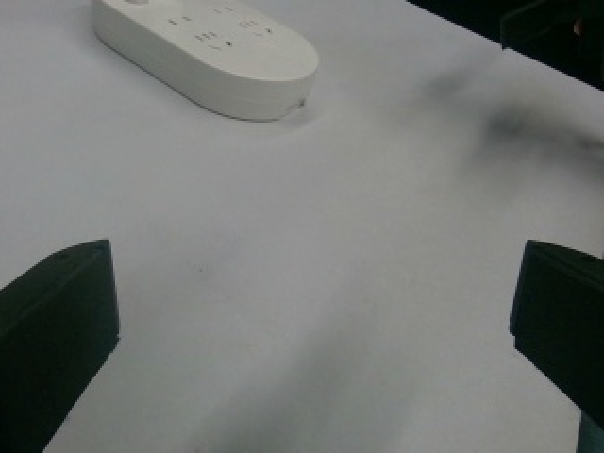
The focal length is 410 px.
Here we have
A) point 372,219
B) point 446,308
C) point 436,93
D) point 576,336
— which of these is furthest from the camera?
point 436,93

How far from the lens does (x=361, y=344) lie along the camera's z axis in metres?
0.180

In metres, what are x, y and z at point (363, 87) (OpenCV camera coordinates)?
(0.050, -0.115, 0.343)

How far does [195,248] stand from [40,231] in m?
0.067

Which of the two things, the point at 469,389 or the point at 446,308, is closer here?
the point at 469,389

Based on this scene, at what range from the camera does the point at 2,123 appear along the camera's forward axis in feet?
0.672

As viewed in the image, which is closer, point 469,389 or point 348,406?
point 348,406

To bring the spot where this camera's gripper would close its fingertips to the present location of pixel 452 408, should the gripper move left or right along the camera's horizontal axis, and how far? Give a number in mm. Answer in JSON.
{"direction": "right", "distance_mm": 59}

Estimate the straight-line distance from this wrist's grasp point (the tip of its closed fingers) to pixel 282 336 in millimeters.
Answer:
70

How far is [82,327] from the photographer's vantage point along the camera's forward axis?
0.235ft

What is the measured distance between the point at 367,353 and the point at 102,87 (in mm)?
219

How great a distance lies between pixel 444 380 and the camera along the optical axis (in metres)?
0.180

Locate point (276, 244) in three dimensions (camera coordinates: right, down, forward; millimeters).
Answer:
(-13, 9, 203)

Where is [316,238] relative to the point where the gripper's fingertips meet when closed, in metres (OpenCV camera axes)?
(0.005, -0.001, 0.099)

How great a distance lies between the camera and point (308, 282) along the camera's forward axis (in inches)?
7.62

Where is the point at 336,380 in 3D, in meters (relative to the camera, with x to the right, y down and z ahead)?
(0.014, 0.062, 0.165)

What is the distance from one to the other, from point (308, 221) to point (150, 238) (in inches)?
3.22

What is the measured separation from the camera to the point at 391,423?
0.526ft

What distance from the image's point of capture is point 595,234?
290 mm

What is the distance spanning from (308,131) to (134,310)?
16.8 centimetres

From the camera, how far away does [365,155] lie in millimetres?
277

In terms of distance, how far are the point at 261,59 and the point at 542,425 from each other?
0.244 m

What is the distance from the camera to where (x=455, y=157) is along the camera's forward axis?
0.307 metres

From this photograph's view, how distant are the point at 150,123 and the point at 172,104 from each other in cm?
2.6

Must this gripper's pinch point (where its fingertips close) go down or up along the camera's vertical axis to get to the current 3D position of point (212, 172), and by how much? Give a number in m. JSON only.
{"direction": "up", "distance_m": 0.037}

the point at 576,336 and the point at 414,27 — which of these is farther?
the point at 414,27

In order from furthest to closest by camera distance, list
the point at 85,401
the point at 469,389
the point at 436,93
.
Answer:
the point at 436,93 > the point at 469,389 > the point at 85,401
